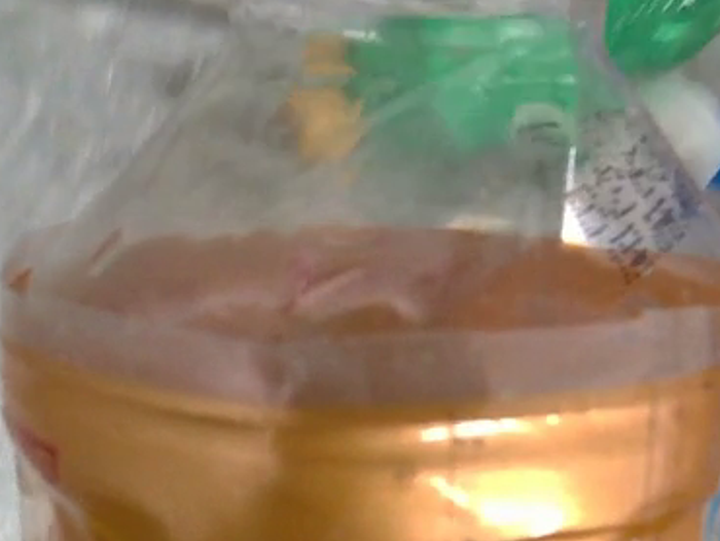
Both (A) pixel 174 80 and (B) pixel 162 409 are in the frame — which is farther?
(A) pixel 174 80

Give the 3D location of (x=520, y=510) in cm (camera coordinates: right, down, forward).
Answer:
(1.1, 1.6, 5.1)

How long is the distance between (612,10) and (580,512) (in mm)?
225

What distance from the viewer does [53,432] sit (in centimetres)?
5.8

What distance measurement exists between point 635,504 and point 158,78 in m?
0.237

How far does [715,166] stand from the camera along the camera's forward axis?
26.6 cm

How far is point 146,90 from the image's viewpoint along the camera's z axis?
0.258 m

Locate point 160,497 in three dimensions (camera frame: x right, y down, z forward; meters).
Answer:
(-0.014, 0.016, 0.052)

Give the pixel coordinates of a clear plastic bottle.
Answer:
(399, 464)

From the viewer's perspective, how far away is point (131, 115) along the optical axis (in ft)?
0.838

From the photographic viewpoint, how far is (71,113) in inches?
9.89

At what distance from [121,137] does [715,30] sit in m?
0.204

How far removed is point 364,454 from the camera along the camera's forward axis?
0.050 metres

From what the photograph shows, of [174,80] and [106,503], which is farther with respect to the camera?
[174,80]

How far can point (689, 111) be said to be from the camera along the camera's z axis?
25.4 cm

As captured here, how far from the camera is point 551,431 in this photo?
52 mm
